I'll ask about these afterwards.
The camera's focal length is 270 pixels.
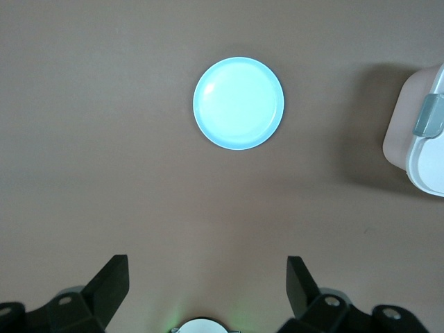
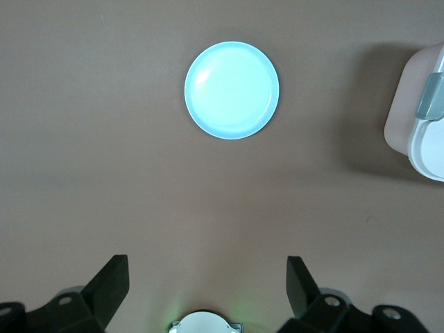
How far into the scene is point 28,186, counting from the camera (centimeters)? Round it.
63

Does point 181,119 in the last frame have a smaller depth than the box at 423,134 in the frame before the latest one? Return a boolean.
False

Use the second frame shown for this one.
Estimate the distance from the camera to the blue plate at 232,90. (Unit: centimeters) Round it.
54

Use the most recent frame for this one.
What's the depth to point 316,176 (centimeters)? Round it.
58

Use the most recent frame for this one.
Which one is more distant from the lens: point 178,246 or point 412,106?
point 178,246

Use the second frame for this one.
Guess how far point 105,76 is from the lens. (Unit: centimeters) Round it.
55

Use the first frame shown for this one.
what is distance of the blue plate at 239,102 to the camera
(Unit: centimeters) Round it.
56

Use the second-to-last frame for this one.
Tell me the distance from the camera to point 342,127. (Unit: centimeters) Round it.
57

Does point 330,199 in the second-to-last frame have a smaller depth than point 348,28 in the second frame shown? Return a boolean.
False

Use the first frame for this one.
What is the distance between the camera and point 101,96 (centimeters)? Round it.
58

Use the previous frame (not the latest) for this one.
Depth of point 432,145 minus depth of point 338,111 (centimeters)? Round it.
-14

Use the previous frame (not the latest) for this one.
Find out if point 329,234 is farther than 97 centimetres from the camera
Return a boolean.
False

